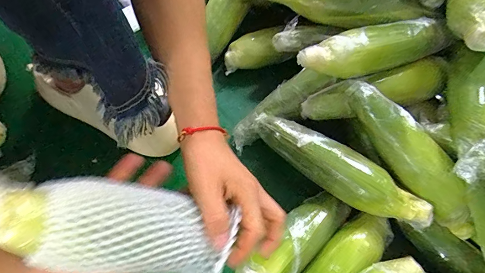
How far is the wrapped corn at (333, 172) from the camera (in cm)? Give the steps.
Edge pixels: (258, 118), (429, 226)
Physical span ~ 26.4 cm
Apparent span = sqrt((429 - 258)**2 + (226 - 118)**2) = 202 px
Focal length ~ 340 px
Distance = focal length * physical span / apparent span = 340 * 26.4 / 202 = 44.4 cm
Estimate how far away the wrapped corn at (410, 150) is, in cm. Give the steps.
Edge pixels: (347, 89), (473, 229)
Physical span ~ 23.6 cm
Apparent span = sqrt((473 - 347)**2 + (229 - 89)**2) = 188 px
Distance = focal length * physical span / apparent span = 340 * 23.6 / 188 = 42.7 cm
